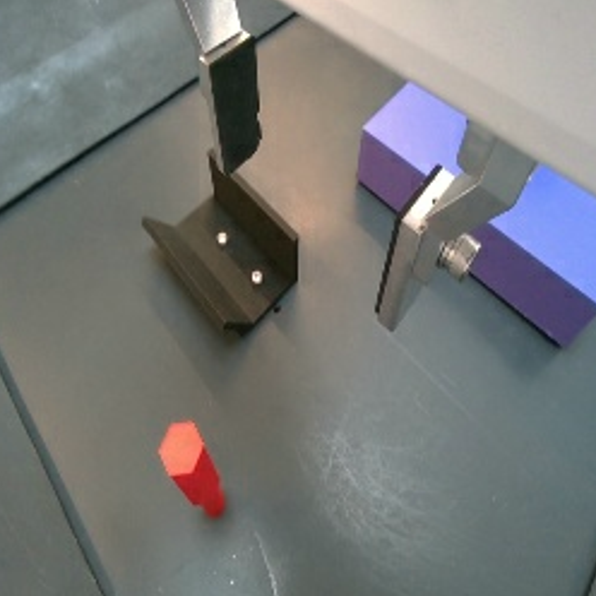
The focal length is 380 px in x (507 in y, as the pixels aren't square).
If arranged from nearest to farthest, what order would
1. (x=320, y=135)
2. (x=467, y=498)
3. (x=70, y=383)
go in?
(x=467, y=498) < (x=70, y=383) < (x=320, y=135)

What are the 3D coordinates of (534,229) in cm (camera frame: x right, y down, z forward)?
(20.0, -4.3, 31.9)

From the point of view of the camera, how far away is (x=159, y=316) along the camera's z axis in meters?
0.340

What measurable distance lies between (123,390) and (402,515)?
0.233m

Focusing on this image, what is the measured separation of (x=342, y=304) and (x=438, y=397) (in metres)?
0.102

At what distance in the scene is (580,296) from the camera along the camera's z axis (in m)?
0.296

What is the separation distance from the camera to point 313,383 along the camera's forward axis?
31.6 cm

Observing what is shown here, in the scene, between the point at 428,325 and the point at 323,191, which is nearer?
the point at 428,325

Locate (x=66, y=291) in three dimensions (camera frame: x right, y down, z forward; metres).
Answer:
(-0.220, -0.004, 0.349)

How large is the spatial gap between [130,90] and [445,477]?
18.10 inches

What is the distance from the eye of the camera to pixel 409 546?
0.264 meters

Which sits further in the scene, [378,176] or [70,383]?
[378,176]

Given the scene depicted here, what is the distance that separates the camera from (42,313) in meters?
0.339

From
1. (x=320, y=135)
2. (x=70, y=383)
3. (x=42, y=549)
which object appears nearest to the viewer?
(x=42, y=549)

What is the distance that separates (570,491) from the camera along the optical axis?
281 mm

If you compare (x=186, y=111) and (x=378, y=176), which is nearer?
(x=378, y=176)

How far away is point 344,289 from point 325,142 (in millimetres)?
158

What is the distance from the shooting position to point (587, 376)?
1.056ft

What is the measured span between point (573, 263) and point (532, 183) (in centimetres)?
6.9

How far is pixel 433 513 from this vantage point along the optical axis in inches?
10.78

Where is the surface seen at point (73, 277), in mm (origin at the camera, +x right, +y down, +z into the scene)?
(-218, -15, 356)

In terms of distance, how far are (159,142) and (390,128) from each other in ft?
0.869

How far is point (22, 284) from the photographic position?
0.351 m
